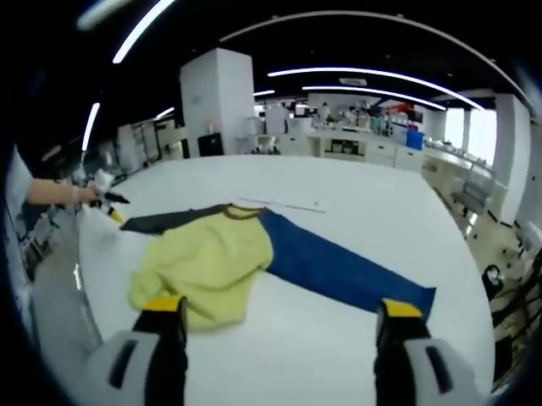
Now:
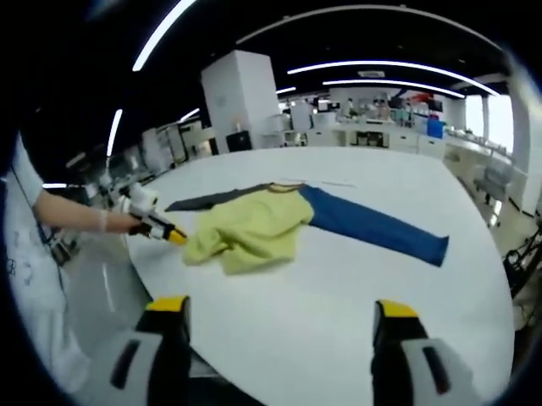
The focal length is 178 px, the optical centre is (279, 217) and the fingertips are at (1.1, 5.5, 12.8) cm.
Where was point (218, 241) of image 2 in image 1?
[160, 288]
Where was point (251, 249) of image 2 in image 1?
[193, 306]
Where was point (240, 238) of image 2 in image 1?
[181, 291]
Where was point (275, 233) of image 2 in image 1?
[224, 284]
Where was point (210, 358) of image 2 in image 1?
out of view
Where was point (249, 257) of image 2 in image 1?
[193, 315]
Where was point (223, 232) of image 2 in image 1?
[164, 279]
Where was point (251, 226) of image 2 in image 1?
[199, 269]
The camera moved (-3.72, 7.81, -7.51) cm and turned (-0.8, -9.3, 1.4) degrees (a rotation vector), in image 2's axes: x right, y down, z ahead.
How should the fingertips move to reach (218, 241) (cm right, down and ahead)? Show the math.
Same point in image 1: (160, 288)
Lens distortion: too large to triangulate
Depth by eye ≈ 35.3 cm
Right of the camera ≈ -12.8 cm
Down from the camera ≈ 5.1 cm
Offset = (right, down, depth) - fingertips = (-12.8, 5.1, 35.3) - (1.1, 5.5, 12.8) = (-13.9, -0.4, 22.5) cm
Between the fingers? no
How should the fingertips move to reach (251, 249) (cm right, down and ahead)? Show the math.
Same point in image 1: (193, 306)
Lens distortion: too large to triangulate
Depth by eye ≈ 32.4 cm
Right of the camera ≈ -5.3 cm
Down from the camera ≈ 5.9 cm
Offset = (right, down, depth) - fingertips = (-5.3, 5.9, 32.4) - (1.1, 5.5, 12.8) = (-6.4, 0.4, 19.6) cm
Between the fingers? no
